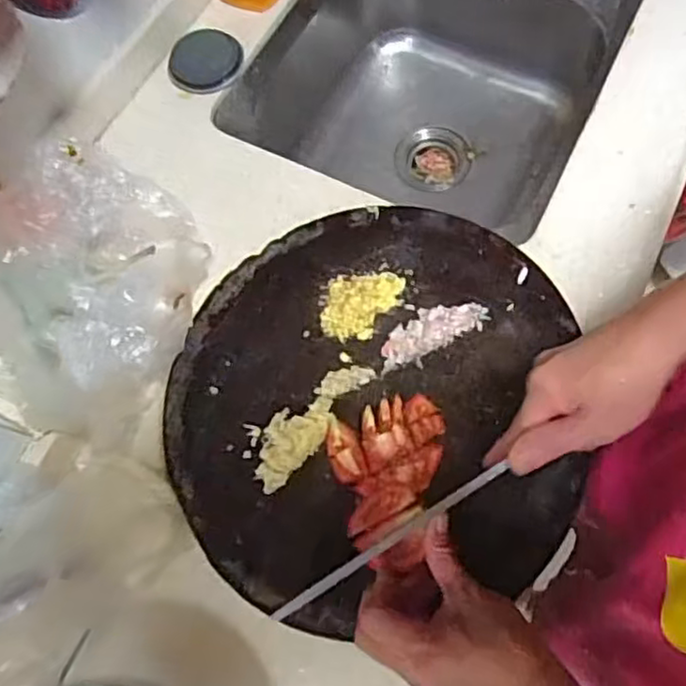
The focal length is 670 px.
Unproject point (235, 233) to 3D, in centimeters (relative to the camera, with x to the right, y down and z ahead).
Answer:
(-11.0, -11.7, 70.0)

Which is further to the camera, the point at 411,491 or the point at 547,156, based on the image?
the point at 547,156

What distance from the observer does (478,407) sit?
1.888 ft

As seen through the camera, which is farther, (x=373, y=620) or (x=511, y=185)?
(x=511, y=185)

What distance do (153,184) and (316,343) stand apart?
245 mm

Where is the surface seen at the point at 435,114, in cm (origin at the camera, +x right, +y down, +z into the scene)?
(14.3, -35.3, 98.5)

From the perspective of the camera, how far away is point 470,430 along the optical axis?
1.872ft

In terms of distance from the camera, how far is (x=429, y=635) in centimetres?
45.9

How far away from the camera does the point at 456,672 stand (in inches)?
17.77

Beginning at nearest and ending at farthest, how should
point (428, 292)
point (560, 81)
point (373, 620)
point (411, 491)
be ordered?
point (373, 620)
point (411, 491)
point (428, 292)
point (560, 81)

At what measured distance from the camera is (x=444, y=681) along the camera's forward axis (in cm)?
45.6

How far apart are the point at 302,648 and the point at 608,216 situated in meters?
0.488

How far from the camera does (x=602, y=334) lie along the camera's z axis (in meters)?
0.424

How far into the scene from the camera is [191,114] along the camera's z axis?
754 mm

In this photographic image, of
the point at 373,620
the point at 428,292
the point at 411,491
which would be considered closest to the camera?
the point at 373,620

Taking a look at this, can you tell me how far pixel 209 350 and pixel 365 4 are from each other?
23.97 inches

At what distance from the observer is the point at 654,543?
41.2 cm

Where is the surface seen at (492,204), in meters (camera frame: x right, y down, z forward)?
(0.217, -0.203, 0.933)

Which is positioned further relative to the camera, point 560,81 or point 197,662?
point 560,81

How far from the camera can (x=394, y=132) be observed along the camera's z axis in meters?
0.998

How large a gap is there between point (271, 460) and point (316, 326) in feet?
0.402

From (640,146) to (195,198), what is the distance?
1.559 ft

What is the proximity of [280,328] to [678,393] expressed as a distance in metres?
0.340
